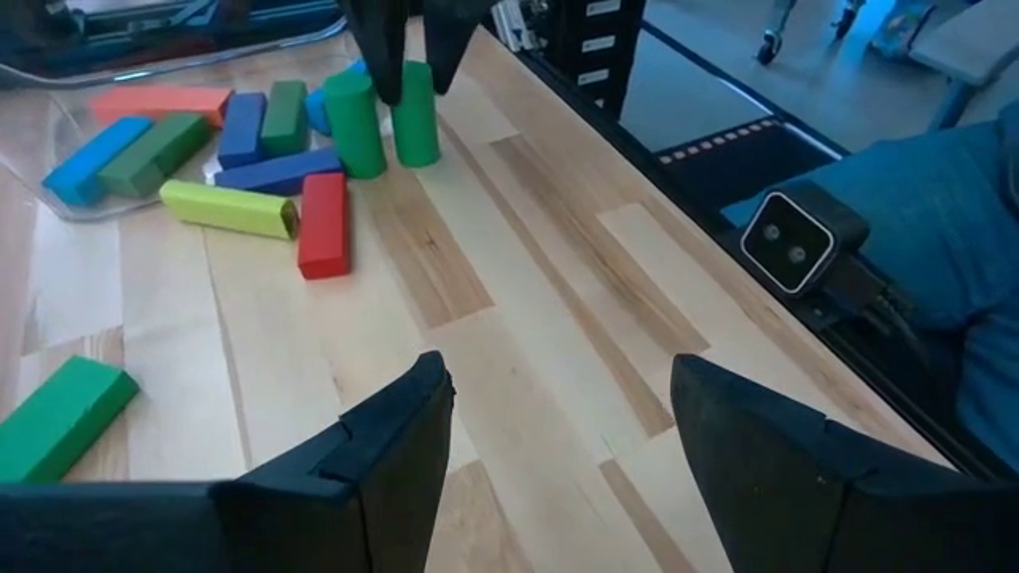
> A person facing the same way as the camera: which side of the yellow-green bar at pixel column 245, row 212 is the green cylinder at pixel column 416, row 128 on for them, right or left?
Right
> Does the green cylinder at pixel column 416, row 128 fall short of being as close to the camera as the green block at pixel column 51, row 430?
Yes
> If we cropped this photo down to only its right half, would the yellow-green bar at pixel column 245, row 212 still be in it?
No
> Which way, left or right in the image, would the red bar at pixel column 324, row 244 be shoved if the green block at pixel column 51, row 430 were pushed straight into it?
Right
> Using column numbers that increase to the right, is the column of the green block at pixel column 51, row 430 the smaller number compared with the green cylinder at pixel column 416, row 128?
Yes
